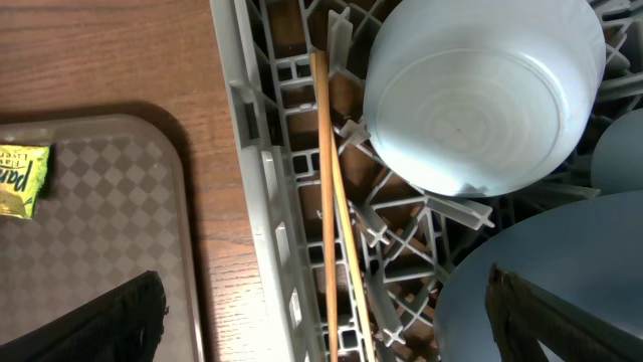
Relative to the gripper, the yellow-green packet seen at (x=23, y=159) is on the left.
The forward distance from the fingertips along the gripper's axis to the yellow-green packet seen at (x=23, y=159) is 15.9 centimetres.
